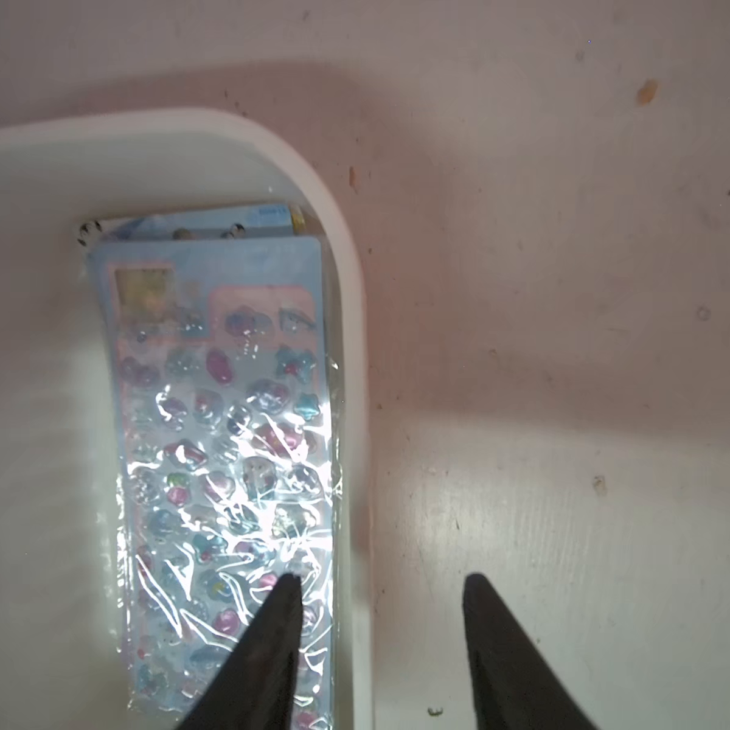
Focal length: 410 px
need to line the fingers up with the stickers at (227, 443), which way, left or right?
left
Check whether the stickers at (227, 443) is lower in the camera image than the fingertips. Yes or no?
no
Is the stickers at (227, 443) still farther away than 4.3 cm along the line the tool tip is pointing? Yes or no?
yes
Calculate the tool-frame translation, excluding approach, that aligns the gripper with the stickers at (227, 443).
left by 7.1 cm, down by 2.5 cm
